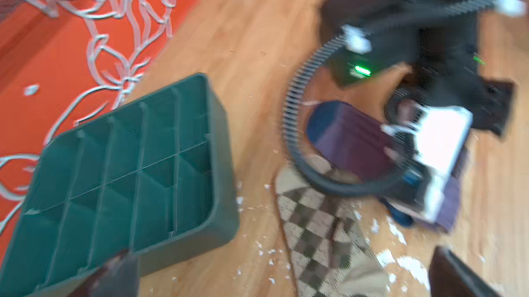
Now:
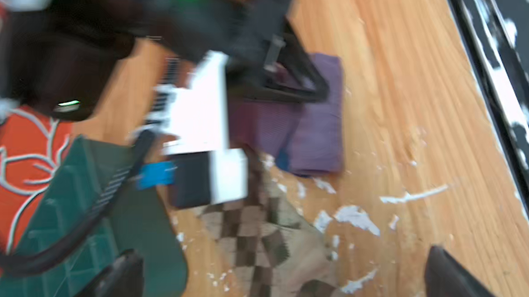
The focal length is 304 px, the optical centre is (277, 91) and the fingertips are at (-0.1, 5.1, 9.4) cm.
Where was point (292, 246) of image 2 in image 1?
[354, 261]
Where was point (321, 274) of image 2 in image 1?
[373, 295]
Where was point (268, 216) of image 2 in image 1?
[345, 229]
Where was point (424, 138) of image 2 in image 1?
[497, 246]
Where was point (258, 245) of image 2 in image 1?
[322, 245]
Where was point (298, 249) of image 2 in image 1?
[359, 267]
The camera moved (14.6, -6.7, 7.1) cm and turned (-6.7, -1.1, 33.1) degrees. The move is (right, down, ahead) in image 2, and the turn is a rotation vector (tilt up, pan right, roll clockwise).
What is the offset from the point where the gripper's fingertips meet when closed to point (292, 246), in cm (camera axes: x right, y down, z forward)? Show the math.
Same point in image 1: (354, 261)
Lens distortion: small
Corrected for the turn = (354, 261) rotated by (6.7, 1.1, -33.1) degrees = (424, 153)
Disparity in x = 424 - 292 = 132 px
Pixels from centre = 424 - 277 = 147 px
Depth = (focal length * move right - pixels from centre * move ahead) / disparity = (304 * 14.6 - 147 * 7.1) / 132 = (4438.4 - 1043.7) / 132 = 3394.7 / 132 = 25.7 cm
Right of the camera ≈ 1.3 cm
Down from the camera ≈ 12.3 cm
From the fingertips = (right, down, depth) - fingertips = (1.3, 12.3, 25.7) - (-0.1, 5.1, 9.4) = (1.4, 7.2, 16.3) cm
Would the fingertips close on that exact spot? no
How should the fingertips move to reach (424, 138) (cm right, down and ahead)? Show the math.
Same point in image 1: (497, 246)
Lens distortion: small
Corrected for the turn = (497, 246) rotated by (6.7, 1.1, -33.1) degrees = (539, 65)
Disparity in x = 539 - 424 = 115 px
Pixels from centre = 539 - 277 = 262 px
Depth = (focal length * move right - pixels from centre * move ahead) / disparity = (304 * 14.6 - 262 * 7.1) / 115 = (4438.4 - 1860.2) / 115 = 2578.2 / 115 = 22.4 cm
Right of the camera ≈ 10.8 cm
Down from the camera ≈ 3.3 cm
From the fingertips = (right, down, depth) - fingertips = (10.8, 3.3, 22.4) - (-0.1, 5.1, 9.4) = (10.9, -1.8, 13.0) cm
Would the fingertips close on that exact spot? no
